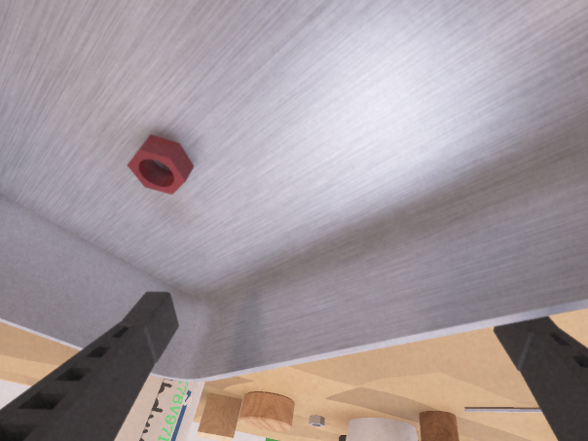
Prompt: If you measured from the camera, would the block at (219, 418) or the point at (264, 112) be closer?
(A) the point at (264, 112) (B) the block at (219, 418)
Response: (A) the point at (264, 112)

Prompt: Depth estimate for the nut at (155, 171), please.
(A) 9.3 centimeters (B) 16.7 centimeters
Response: (A) 9.3 centimeters

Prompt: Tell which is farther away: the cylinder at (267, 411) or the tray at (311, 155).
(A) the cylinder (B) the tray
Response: (A) the cylinder

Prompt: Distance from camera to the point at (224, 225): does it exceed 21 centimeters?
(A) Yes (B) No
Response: (B) No

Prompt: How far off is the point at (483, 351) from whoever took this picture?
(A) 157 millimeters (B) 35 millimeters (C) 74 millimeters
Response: (A) 157 millimeters

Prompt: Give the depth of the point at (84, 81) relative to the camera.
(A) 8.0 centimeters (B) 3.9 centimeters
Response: (A) 8.0 centimeters

